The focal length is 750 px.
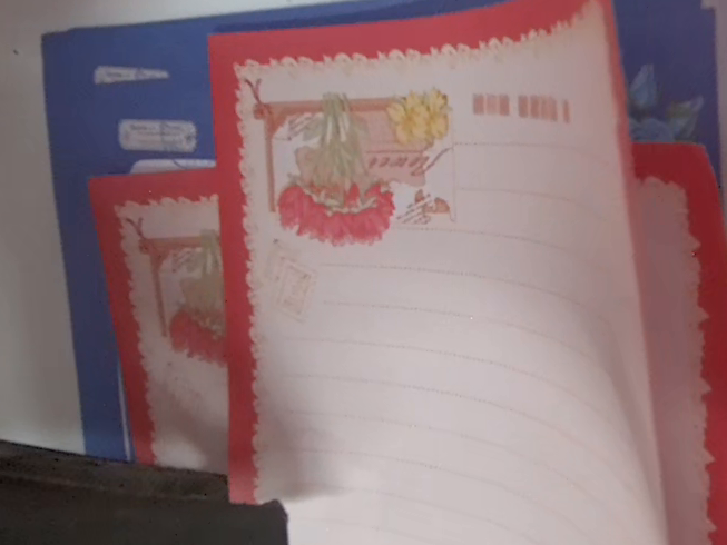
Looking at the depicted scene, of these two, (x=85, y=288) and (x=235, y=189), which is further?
(x=85, y=288)

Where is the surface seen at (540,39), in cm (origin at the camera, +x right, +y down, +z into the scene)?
(4.1, -5.0, 16.5)

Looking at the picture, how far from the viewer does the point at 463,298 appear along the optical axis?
18.5 cm

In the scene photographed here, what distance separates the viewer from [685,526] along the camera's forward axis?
16.5 centimetres

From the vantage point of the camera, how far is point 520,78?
16.9 centimetres

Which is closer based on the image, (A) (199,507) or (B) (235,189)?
(A) (199,507)

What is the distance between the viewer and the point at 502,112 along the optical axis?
173 millimetres

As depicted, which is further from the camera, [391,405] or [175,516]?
[391,405]

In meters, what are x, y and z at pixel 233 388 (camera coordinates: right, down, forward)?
(-0.033, 0.030, 0.221)

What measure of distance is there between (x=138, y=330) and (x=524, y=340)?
0.114 meters

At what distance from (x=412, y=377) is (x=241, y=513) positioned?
4.9cm

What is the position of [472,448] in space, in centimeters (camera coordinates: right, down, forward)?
(2.9, 4.2, 18.9)

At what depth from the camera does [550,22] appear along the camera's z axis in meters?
0.163

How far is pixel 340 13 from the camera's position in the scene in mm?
189

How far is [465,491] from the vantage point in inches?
7.55

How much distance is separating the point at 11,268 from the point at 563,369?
168 millimetres

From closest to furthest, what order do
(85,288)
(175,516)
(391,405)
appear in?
(175,516)
(391,405)
(85,288)

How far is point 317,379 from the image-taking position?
0.208 metres

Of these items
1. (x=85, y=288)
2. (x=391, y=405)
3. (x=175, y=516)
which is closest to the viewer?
(x=175, y=516)

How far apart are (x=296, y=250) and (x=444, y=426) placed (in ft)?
0.189

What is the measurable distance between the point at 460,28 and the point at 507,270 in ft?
0.180

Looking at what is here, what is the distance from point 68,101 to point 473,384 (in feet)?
0.447

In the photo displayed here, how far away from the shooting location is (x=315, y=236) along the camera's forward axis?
0.202 metres
